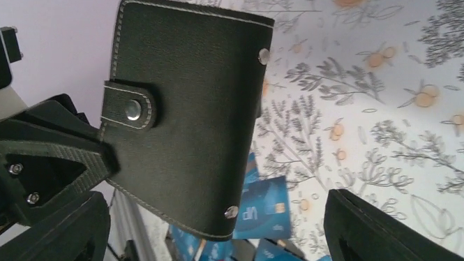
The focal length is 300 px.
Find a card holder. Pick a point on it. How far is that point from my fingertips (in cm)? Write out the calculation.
Where the fingertips would meet: pixel (220, 205), depth ≈ 9.5 cm
Card holder: pixel (183, 87), depth ≈ 14.1 cm
Forward = object depth − fingertip depth = 14.1 − 9.5 = 4.6 cm
Right of the fingertips ≈ -1.6 cm
Down from the fingertips ≈ -3.9 cm
Distance = √(forward² + right² + down²) = √(4.6² + (-1.6)² + (-3.9)²) = 6.2 cm
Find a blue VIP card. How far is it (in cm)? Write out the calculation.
Location: (263, 222)
Opposite edges: (262, 181), (262, 238)
Size in pixels = 238 − 181 = 57 px
Physical size ≈ 5.3 cm
Depth = focal length × physical size ÷ size in pixels = 300 × 5.3 ÷ 57 = 27.9 cm
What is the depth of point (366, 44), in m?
0.234
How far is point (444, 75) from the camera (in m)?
0.182
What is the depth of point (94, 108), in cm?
68.6
